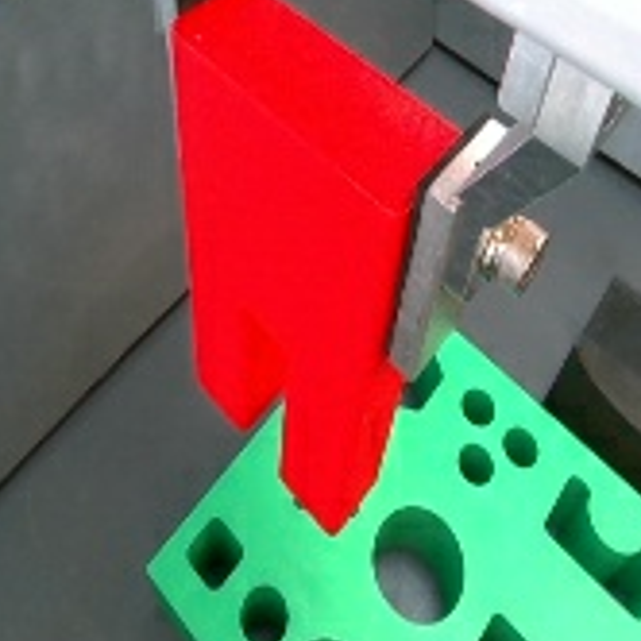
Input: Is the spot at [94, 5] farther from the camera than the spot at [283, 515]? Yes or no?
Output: yes
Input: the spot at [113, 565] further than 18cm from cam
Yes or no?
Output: yes
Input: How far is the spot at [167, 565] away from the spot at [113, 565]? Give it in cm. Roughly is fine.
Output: Roughly 7cm.
